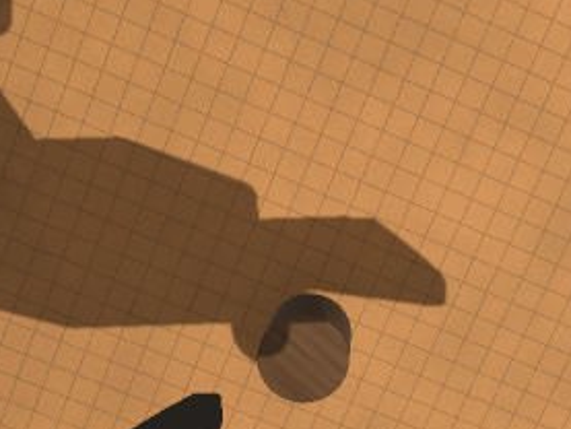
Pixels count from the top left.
1. dist the cylinder at (306, 349) to the spot at pixel (182, 108)? Answer in a sentence.
It's about 8.9 centimeters.
2. Estimate the camera's range to the cylinder at (306, 349). Answer in a sentence.
It's roughly 18.8 centimeters from the lens.
3. I'd like the distance from the camera to the spot at pixel (304, 44). Tell me briefly.
Close to 19.5 centimeters.
